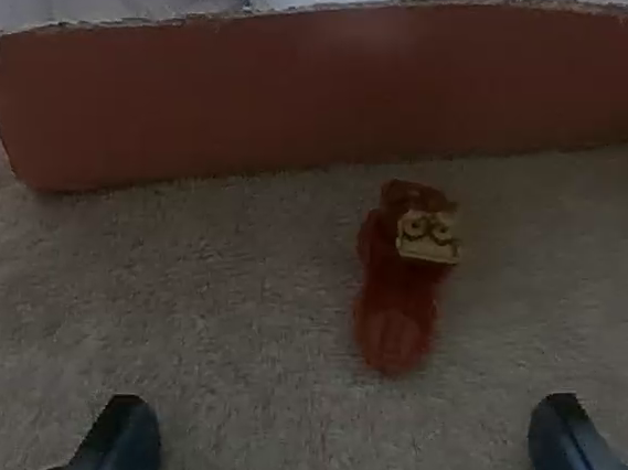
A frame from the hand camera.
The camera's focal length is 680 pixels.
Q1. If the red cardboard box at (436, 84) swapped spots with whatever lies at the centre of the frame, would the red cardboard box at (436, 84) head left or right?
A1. left

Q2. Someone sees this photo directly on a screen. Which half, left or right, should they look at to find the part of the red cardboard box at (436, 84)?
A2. right

